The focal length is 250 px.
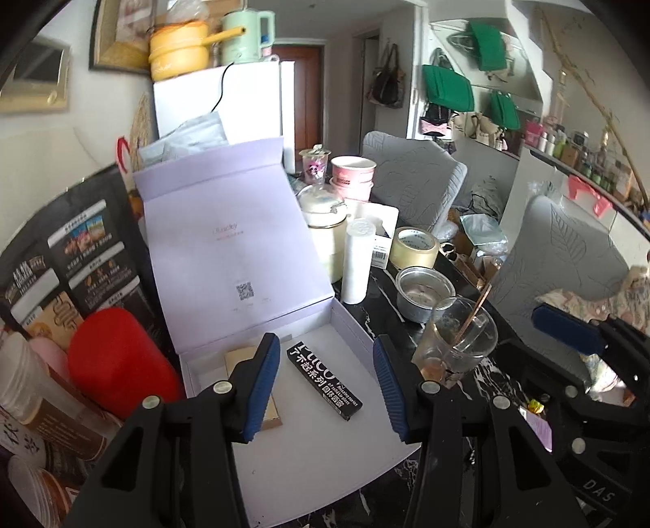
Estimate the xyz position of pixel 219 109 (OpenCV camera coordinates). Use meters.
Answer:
(-0.352, -0.561, 0.657)

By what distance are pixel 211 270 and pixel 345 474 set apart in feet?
0.951

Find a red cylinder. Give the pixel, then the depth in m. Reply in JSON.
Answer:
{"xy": [118, 361], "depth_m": 0.150}

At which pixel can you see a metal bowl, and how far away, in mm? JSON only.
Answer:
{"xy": [422, 291], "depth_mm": 415}

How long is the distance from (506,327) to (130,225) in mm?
597

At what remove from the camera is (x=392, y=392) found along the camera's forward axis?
81 mm

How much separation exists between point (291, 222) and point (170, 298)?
19.3cm

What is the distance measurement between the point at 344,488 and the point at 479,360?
19.8 centimetres

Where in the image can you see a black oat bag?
(73, 264)

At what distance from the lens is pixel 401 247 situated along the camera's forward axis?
45.8 centimetres

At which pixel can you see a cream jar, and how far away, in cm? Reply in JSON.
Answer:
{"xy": [325, 227], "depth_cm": 35.8}

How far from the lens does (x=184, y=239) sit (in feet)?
0.951

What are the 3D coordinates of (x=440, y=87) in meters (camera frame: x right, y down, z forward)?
(0.798, -1.289, 1.208)

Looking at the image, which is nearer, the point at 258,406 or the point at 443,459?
the point at 443,459

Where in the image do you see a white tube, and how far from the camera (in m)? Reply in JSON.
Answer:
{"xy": [358, 264], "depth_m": 0.359}

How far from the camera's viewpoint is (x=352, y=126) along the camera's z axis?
268.1 cm

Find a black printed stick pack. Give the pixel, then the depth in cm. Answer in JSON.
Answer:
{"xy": [325, 379], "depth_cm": 28.0}

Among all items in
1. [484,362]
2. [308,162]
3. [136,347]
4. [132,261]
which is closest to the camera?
[136,347]

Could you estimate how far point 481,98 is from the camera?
1498mm

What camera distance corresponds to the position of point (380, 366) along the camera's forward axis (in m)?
0.103

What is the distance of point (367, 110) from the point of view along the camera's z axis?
7.799ft

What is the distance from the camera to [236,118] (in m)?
0.704
